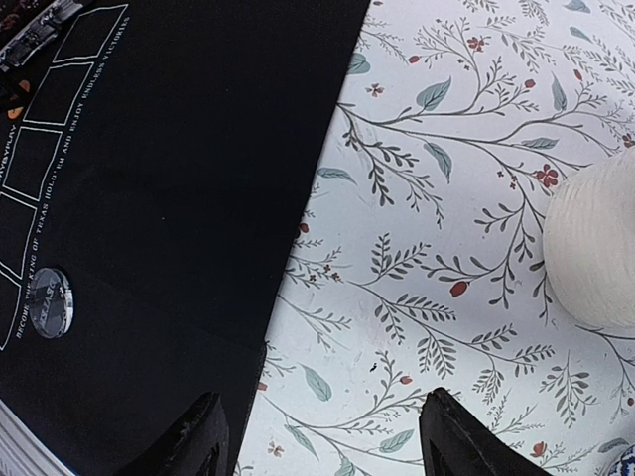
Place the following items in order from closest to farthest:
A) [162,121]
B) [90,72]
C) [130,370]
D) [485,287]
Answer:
[485,287] → [130,370] → [162,121] → [90,72]

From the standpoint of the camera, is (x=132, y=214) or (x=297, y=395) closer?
(x=297, y=395)

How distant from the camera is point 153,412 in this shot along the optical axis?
0.20 metres

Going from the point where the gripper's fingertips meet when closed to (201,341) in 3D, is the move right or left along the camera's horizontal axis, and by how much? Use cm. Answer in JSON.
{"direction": "left", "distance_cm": 7.5}

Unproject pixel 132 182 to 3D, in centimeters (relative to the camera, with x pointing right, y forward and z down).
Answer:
(-13.9, 22.2, -3.9)

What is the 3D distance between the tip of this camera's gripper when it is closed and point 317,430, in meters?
0.11

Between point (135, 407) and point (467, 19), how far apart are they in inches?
14.83

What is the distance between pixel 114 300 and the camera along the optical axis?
0.21 metres

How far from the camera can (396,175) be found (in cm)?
19.4

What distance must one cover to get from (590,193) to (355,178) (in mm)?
132

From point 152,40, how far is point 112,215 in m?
0.16

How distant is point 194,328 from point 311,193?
112 millimetres

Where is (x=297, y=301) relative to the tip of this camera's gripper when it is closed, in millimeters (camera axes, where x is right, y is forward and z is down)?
(-14, 100, -14)

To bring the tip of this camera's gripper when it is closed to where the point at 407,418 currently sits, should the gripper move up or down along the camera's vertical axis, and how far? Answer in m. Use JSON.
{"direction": "down", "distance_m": 0.055}

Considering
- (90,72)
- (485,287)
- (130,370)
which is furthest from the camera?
(90,72)

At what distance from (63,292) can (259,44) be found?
24.9 cm

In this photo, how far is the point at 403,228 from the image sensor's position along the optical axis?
0.622ft

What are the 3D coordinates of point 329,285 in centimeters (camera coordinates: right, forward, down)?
(0.6, 19.2, 2.8)

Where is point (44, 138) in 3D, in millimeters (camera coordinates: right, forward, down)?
(-279, 253, -99)

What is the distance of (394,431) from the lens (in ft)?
0.57

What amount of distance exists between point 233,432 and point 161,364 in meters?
0.07

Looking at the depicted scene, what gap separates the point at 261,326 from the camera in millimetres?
193

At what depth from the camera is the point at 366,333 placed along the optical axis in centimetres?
18.5

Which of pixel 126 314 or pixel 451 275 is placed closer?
pixel 451 275

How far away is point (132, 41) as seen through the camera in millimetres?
248

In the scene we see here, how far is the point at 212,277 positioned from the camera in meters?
0.20
